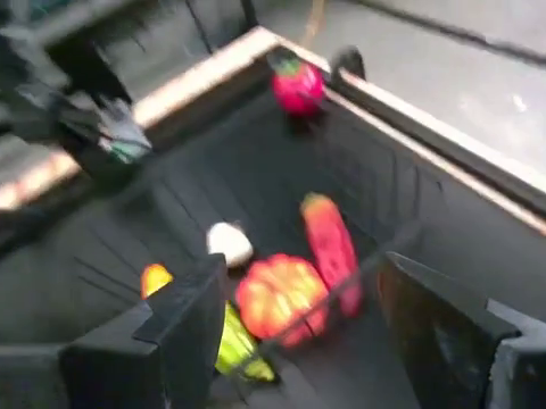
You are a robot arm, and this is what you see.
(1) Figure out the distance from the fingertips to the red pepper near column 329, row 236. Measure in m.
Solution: 0.269 m
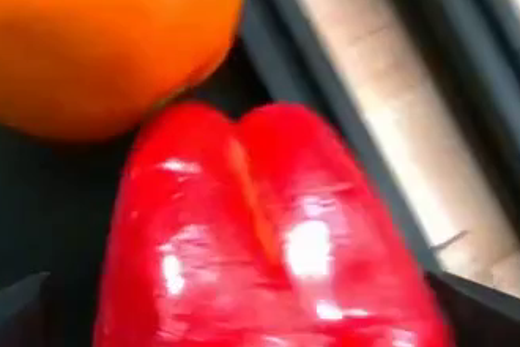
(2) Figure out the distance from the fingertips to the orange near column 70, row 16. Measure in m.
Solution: 0.064 m
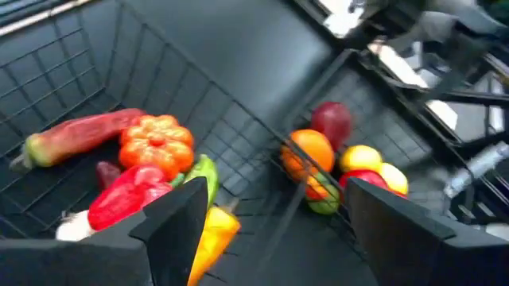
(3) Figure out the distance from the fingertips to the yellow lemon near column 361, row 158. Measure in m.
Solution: 0.342 m
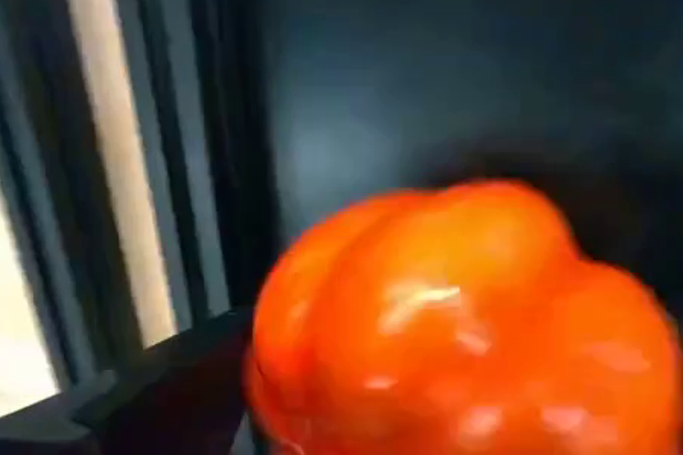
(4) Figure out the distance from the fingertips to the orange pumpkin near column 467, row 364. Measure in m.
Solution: 0.043 m
